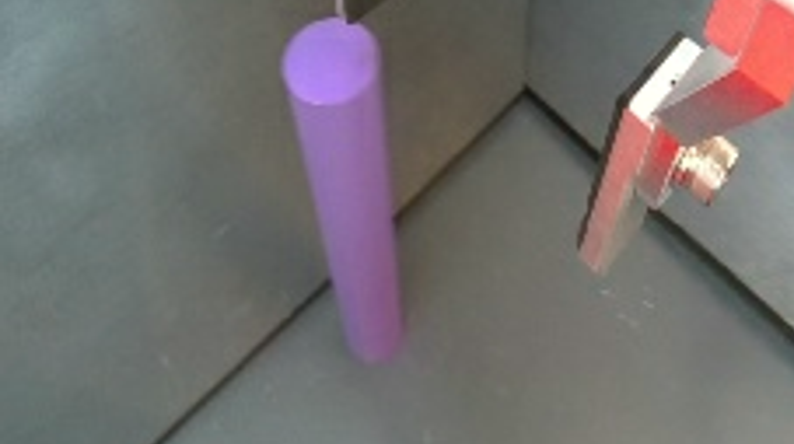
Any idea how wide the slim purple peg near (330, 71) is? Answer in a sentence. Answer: It's about 30 mm across.
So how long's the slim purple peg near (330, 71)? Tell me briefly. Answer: Looks like 146 mm.
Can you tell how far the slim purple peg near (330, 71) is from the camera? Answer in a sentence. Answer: It's roughly 186 mm from the lens.
